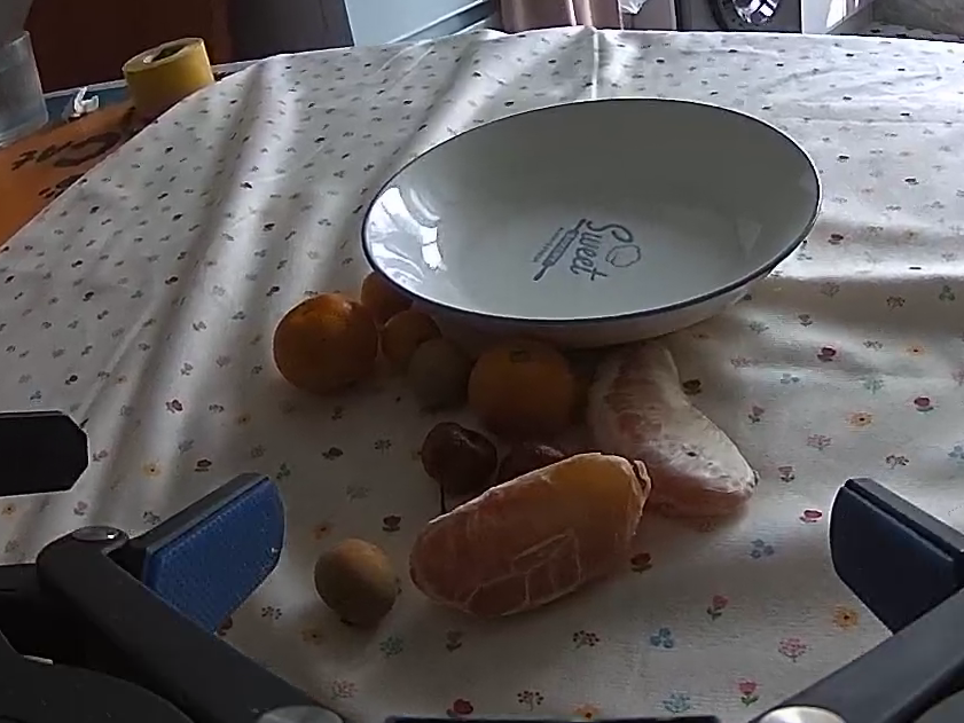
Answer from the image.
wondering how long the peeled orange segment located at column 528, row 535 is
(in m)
~0.076m.
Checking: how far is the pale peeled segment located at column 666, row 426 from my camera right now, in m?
~0.285m.
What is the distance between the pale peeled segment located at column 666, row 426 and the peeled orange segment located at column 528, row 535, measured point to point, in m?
~0.066m.
